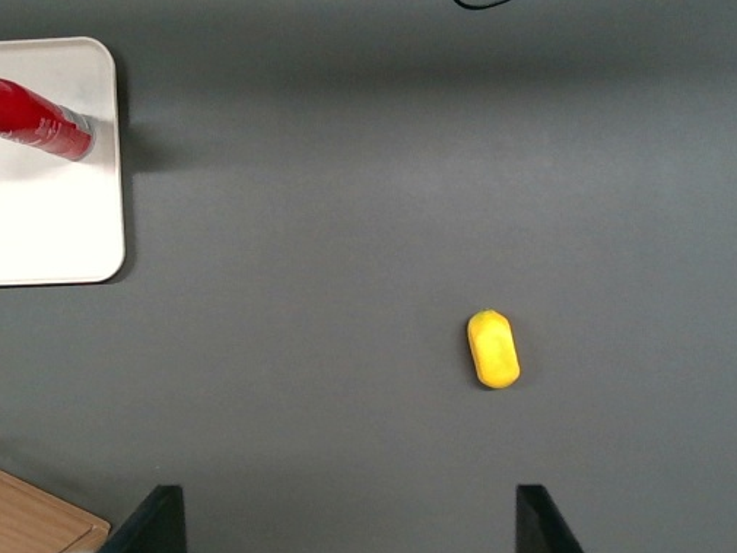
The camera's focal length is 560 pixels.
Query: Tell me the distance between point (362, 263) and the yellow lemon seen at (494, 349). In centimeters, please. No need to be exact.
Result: 17 cm.
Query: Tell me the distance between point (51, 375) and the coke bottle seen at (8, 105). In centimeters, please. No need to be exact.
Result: 30 cm.
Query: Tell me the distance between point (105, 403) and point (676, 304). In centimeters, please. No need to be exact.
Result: 64 cm.
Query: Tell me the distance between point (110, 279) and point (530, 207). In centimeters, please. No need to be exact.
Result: 47 cm.
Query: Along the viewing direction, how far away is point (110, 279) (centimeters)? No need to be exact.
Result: 63 cm.
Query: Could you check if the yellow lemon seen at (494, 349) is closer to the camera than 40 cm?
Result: No.
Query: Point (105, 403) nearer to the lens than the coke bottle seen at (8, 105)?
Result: No.
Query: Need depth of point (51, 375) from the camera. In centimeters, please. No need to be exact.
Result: 64 cm.
